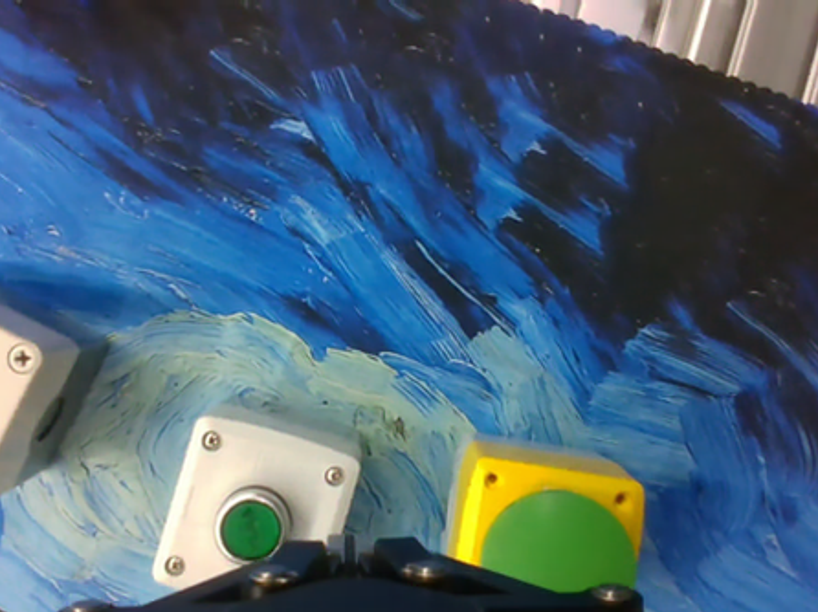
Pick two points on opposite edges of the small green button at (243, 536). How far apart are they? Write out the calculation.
Actual size ≈ 2.4 cm
Opposite edges: (229, 554), (269, 506)
Size in pixels = √((269 - 229)² + (554 - 506)²) = 62 px
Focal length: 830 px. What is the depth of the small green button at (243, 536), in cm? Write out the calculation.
Distance = focal length × actual size / size in pixels = 830 × 2.4 / 62 = 32.1 cm
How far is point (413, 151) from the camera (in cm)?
40.1
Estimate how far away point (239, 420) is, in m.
0.34
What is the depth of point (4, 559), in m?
0.41
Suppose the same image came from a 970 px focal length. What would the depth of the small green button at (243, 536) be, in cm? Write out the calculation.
Distance = focal length × actual size / size in pixels = 970 × 2.4 / 62 = 37.5 cm
